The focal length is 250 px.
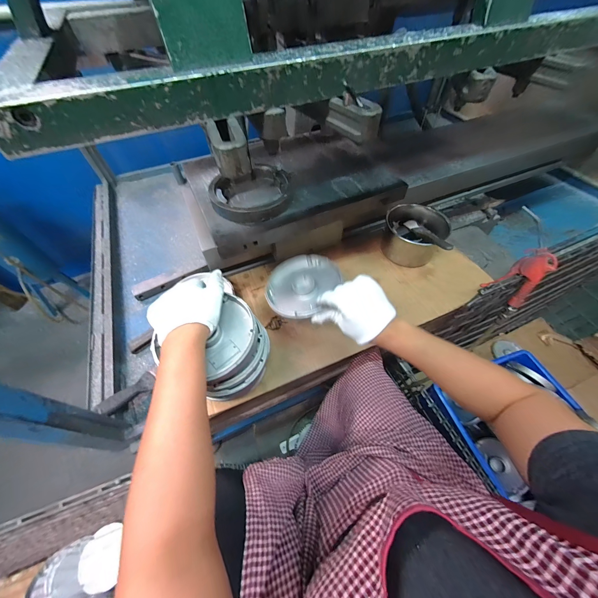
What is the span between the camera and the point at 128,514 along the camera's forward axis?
22.4cm

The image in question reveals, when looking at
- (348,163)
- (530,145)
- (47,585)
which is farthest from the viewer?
(530,145)

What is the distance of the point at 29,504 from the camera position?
101.3cm

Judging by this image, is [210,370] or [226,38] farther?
[210,370]

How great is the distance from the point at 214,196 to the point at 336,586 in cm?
54.9

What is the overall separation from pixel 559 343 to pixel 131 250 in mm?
1956

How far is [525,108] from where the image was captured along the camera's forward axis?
101.9cm

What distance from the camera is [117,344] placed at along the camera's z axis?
2.133ft

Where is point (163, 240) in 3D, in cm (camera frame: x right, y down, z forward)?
(-48.2, -20.9, 90.4)

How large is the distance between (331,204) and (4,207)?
63.97 inches

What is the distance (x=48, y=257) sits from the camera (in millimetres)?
1372

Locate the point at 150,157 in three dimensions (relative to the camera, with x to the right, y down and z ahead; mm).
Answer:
(-712, -679, 1217)

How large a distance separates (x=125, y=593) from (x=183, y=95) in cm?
39.9

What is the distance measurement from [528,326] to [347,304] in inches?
57.90

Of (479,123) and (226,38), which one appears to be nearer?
(226,38)

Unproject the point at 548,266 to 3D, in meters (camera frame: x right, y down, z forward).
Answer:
(0.485, -0.064, 0.494)

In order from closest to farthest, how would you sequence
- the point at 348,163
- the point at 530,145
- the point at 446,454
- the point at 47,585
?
the point at 446,454 < the point at 348,163 < the point at 47,585 < the point at 530,145

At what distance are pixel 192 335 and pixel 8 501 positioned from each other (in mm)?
1489

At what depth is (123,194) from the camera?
3.555ft

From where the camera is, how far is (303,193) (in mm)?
529

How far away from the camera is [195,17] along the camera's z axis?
0.20 metres

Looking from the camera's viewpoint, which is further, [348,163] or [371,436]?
[348,163]

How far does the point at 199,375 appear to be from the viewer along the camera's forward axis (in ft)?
0.98
